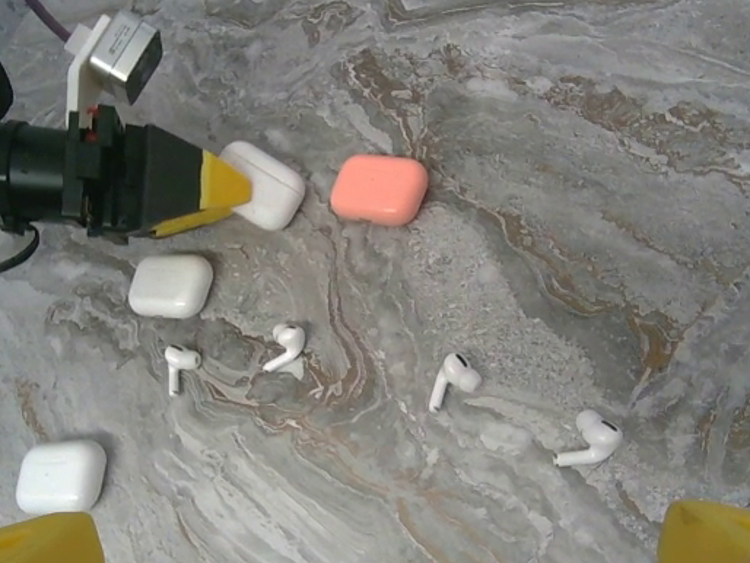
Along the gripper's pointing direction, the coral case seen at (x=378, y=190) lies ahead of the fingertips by 28 cm.
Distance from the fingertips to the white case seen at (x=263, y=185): 31 cm.
